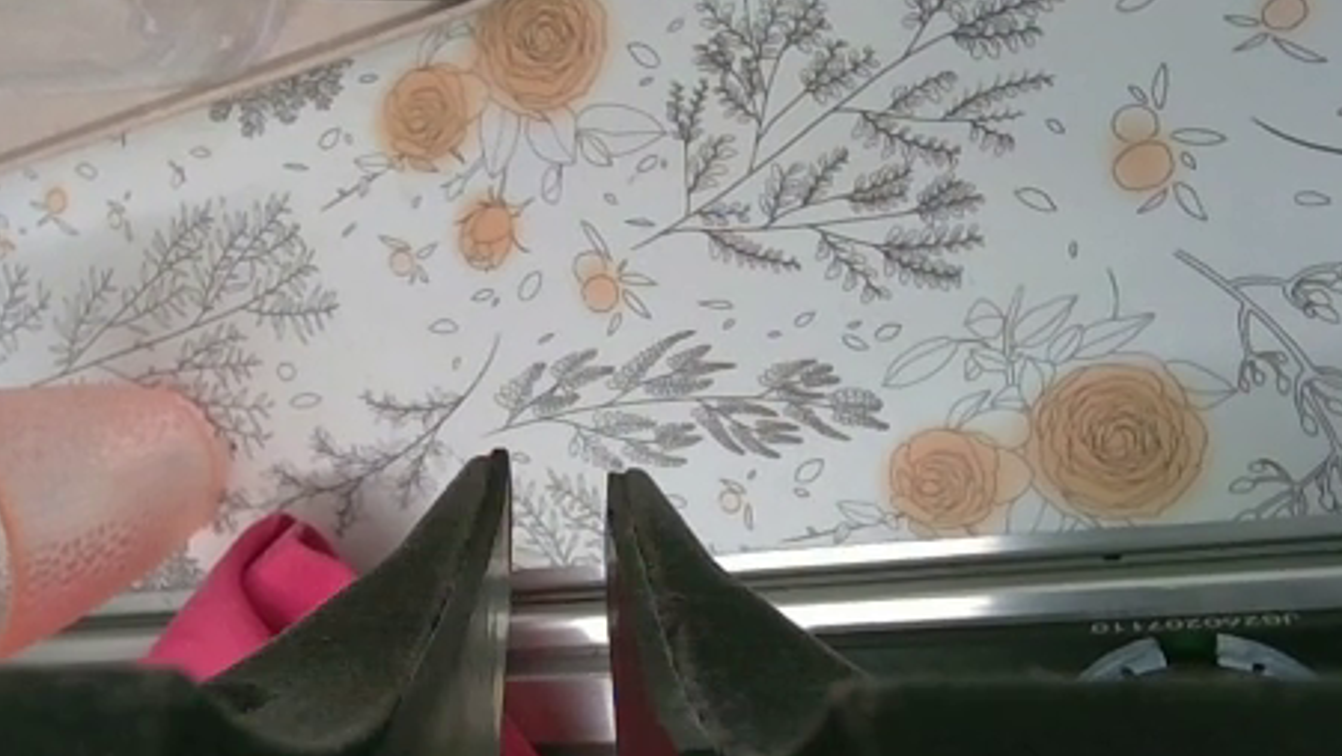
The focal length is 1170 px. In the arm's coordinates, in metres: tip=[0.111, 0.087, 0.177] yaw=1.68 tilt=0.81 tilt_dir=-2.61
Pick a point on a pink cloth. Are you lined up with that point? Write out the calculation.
Pink cloth: pixel (254, 587)
Going straight down, the gripper lands at: (829, 330)
Error right in the picture ≈ -0.152 m
Error up in the picture ≈ -0.077 m
Picture right, in the arm's axes = (cos(yaw), sin(yaw)) = (cos(1.68), sin(1.68)) = (-0.109, 0.994)
Picture up, in the arm's axes = (-sin(yaw), cos(yaw)) = (-0.994, -0.109)
Move = error right * picture right + error up * picture up = -0.152 * (-0.109, 0.994) + (-0.077) * (-0.994, -0.109) = (0.093, -0.143) m
Target = tip + move = (0.111, 0.087) + (0.093, -0.143) = (0.204, -0.056) m
Length of the move = sqrt(0.093^2 + (-0.143)^2) = 0.171 m
Lined up (within 0.02 m)? 0.171 >= 0.02, so no
